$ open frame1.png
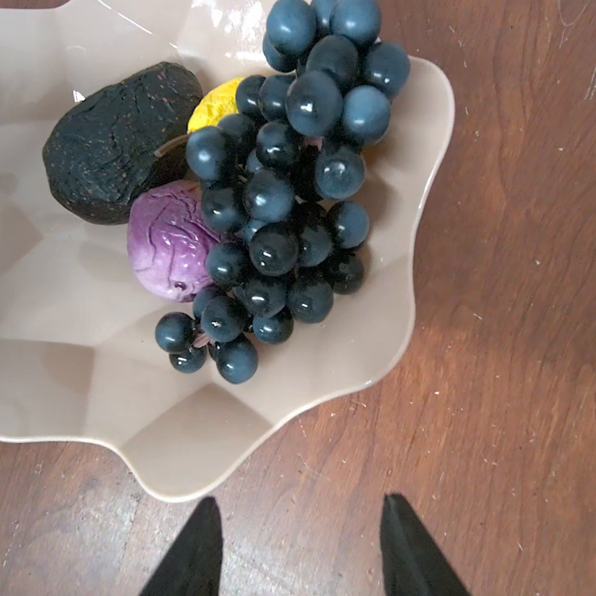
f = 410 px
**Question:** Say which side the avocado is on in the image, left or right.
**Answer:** left

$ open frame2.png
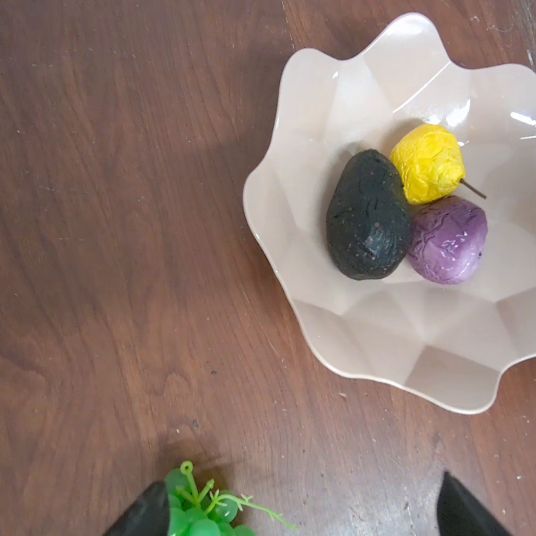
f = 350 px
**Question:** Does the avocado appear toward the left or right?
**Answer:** right

